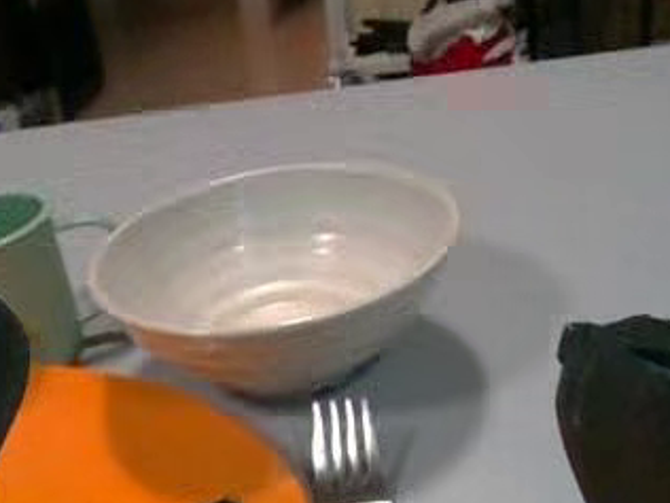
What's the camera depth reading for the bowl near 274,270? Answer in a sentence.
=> It's roughly 439 millimetres from the lens.
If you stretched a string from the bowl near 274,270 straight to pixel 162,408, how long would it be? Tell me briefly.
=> Roughly 106 millimetres in a straight line.
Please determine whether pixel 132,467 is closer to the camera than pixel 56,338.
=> Yes
